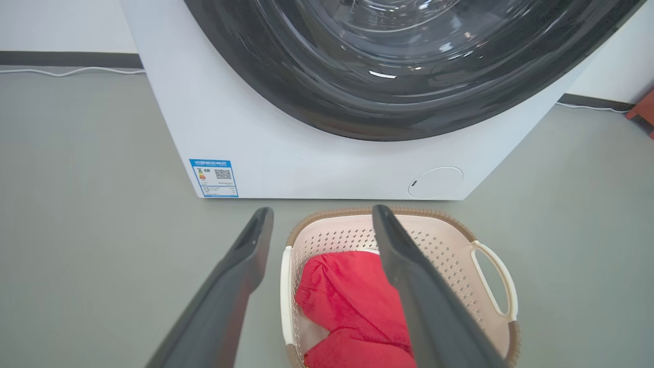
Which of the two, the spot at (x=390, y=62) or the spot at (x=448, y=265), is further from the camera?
The spot at (x=448, y=265).

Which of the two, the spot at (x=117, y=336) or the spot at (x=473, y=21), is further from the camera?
The spot at (x=117, y=336).

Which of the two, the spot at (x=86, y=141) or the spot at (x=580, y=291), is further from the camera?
The spot at (x=86, y=141).

